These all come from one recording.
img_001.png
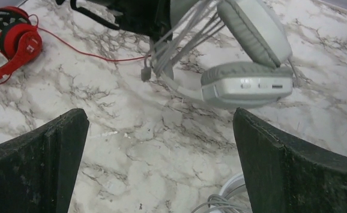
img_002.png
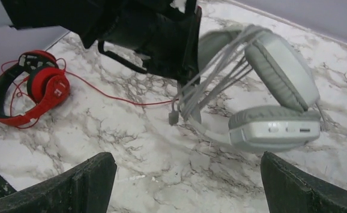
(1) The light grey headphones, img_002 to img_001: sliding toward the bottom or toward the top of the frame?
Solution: toward the top
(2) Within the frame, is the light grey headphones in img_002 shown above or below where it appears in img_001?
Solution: below
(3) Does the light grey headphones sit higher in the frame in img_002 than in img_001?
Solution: no
